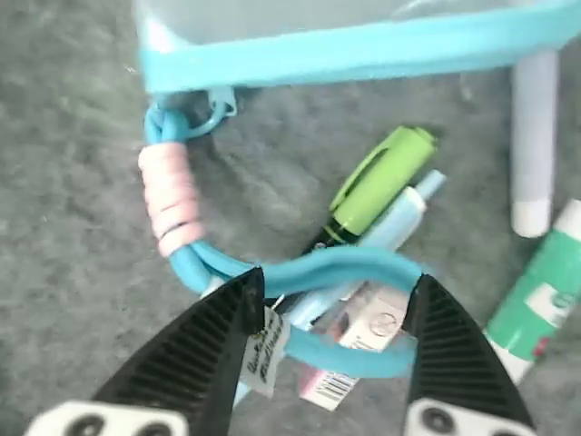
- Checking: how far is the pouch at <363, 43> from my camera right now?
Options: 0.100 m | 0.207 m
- 0.100 m
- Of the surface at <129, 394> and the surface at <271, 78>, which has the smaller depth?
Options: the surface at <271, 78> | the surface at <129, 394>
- the surface at <129, 394>
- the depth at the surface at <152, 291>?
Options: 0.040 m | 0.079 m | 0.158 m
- 0.158 m
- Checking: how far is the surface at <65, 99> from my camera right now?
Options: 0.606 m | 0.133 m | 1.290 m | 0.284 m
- 0.133 m
